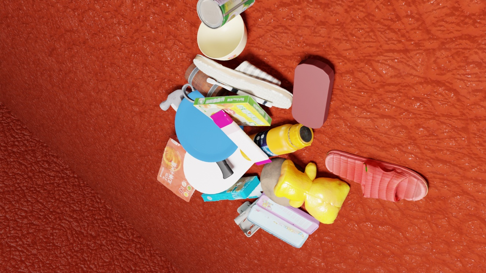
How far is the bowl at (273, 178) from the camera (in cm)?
106.1
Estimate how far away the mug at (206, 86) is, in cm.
96.6
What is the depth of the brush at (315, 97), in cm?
78.7
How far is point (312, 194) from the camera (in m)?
0.895
